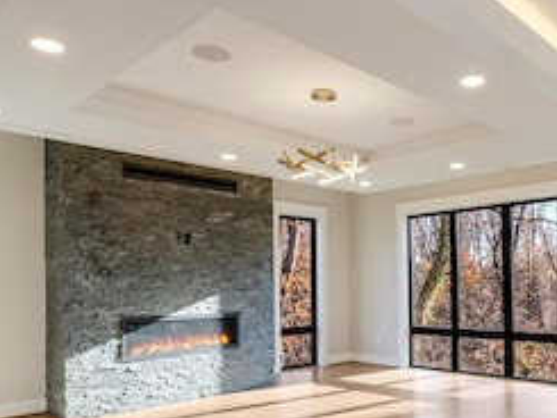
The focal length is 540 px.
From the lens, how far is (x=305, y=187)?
324 inches

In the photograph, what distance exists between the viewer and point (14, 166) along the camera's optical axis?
604cm

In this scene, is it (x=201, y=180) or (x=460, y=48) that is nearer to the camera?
(x=460, y=48)

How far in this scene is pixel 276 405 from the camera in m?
5.63

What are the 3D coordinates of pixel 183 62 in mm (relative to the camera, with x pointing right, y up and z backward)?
(-604, 1025, -4283)

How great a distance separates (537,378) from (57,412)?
17.5 ft

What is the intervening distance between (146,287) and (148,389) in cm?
108

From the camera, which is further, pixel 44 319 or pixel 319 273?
pixel 319 273

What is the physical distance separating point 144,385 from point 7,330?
4.43 feet

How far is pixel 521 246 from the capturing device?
255 inches

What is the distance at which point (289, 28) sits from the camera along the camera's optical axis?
2986mm

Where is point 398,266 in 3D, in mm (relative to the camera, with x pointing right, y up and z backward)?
(1876, -895, -7823)

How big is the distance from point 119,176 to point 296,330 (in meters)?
3.47

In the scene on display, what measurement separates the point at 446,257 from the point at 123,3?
570 cm

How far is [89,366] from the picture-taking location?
5655 mm

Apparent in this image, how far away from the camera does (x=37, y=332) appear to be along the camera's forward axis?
596cm

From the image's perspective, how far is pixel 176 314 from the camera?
6258mm

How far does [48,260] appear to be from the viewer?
6031 millimetres

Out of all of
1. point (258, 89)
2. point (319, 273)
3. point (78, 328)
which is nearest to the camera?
point (258, 89)

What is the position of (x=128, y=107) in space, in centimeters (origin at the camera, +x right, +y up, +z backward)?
(-115, 80, -501)

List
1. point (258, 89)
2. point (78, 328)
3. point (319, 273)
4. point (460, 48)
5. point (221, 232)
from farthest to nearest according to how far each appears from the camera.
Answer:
point (319, 273), point (221, 232), point (78, 328), point (258, 89), point (460, 48)

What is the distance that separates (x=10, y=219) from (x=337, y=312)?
4499mm

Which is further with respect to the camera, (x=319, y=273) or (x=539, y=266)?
(x=319, y=273)
